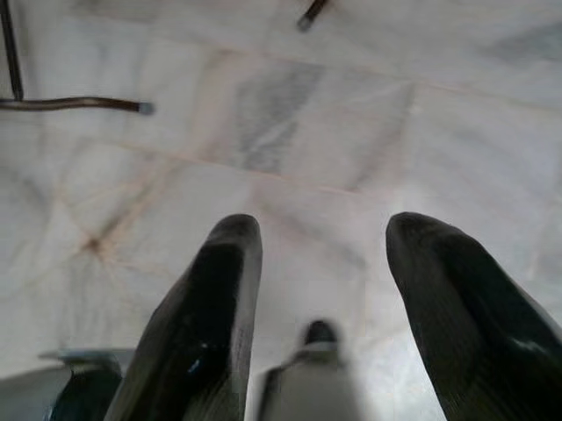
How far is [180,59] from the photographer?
32.04 inches

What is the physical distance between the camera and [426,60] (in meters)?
0.750

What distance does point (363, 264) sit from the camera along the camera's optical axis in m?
0.634

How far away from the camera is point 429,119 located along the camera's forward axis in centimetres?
68.3

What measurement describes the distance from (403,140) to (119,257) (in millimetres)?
612

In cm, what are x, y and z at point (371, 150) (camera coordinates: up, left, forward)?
(10.2, -17.6, 67.6)

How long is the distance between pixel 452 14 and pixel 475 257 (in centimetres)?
93.0

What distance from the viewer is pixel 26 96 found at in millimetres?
850

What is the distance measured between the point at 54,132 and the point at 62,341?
469 mm

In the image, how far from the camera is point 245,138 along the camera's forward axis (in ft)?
2.419

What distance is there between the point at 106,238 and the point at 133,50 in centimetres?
44.2

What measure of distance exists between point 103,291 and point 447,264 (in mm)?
775

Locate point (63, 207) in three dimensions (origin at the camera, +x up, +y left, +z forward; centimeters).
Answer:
(-0.8, 48.1, 78.8)

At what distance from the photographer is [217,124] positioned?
763 millimetres

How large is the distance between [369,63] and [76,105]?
0.609m

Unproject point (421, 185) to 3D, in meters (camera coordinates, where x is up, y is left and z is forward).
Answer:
(0.034, -0.260, 0.646)

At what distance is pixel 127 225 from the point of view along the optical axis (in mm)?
742

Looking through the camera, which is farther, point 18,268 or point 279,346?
point 18,268

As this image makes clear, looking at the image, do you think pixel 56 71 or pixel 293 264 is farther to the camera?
pixel 56 71

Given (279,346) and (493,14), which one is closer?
(279,346)

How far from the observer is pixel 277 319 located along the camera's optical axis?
2.105 feet
